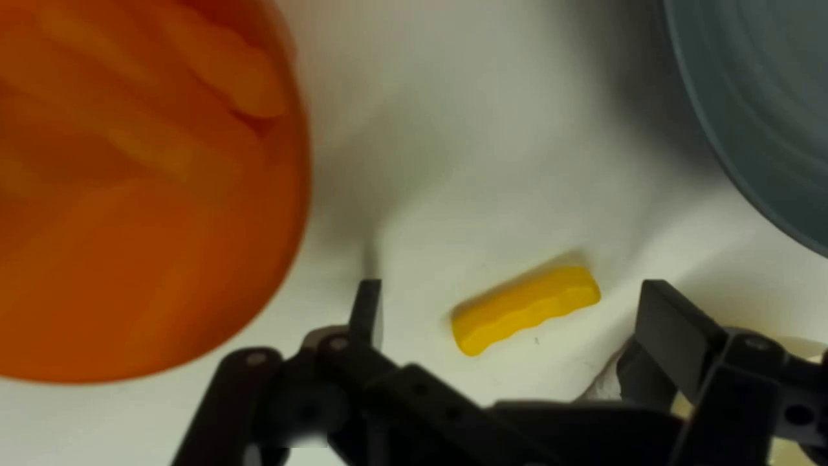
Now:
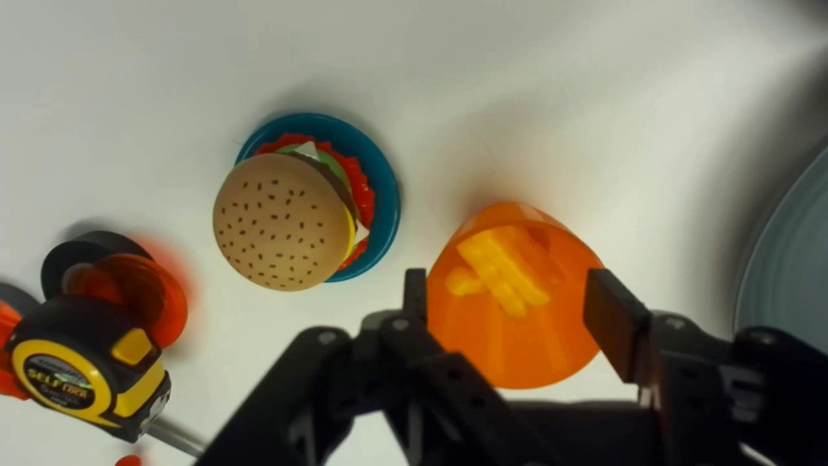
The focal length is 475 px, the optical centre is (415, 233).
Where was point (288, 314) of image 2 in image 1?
out of view
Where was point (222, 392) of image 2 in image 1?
out of view
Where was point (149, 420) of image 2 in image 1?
out of view
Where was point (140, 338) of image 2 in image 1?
out of view
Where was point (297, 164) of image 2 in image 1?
out of view
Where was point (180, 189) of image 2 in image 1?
out of view
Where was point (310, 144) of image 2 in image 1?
out of view
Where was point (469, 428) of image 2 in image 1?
on the gripper
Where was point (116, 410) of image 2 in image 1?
out of view
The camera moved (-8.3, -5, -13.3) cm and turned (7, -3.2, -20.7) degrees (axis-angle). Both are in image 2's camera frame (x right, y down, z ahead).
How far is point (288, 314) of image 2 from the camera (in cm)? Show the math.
In image 1: out of view, so can't triangulate
Estimated depth ≈ 30.7 cm
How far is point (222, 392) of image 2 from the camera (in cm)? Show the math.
In image 1: out of view, so can't triangulate
Estimated depth ≈ 33.7 cm
